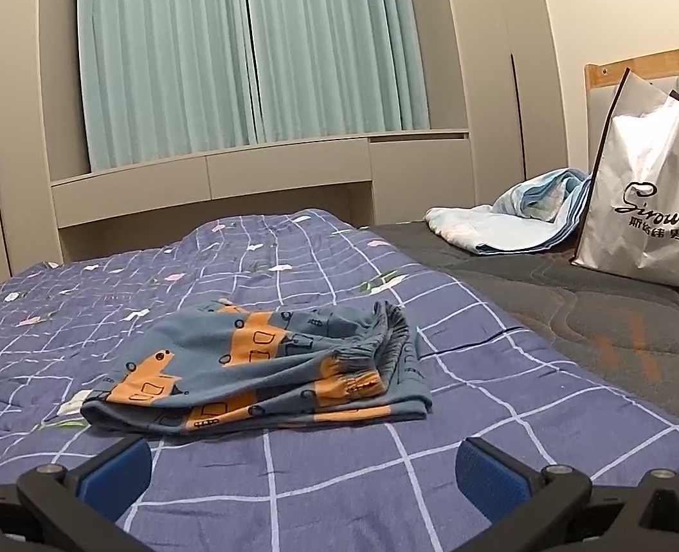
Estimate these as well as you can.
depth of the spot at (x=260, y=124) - 228cm
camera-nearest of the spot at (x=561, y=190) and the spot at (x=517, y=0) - the spot at (x=561, y=190)
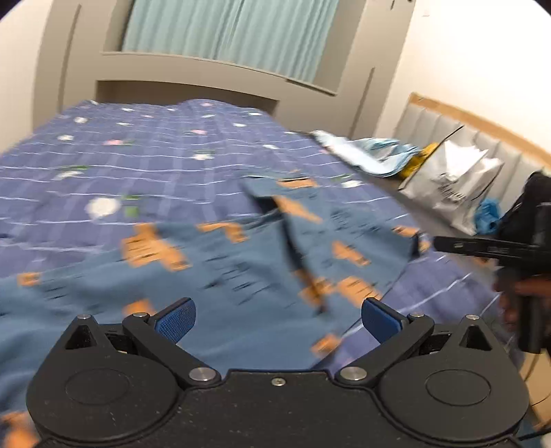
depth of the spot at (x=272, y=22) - 166cm
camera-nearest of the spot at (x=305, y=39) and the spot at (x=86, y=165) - the spot at (x=86, y=165)
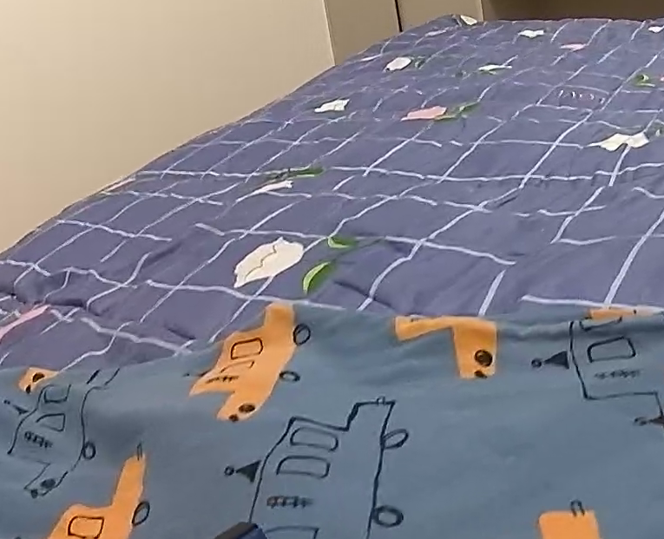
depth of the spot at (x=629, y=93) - 60cm
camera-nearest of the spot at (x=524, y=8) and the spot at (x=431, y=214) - the spot at (x=431, y=214)
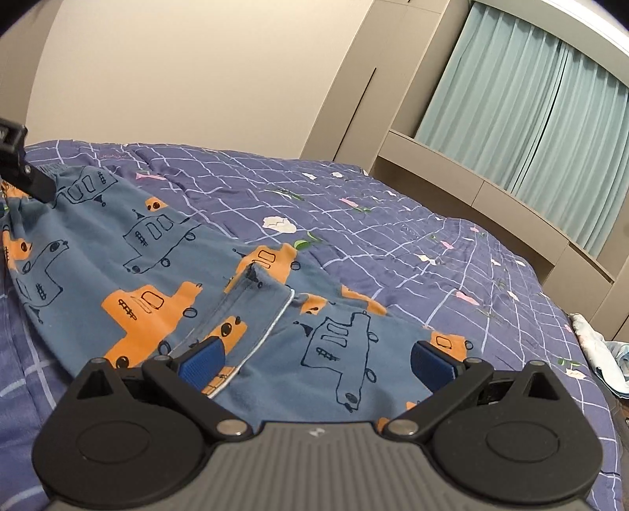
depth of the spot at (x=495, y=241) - 107cm
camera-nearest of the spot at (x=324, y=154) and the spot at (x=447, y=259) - the spot at (x=447, y=259)
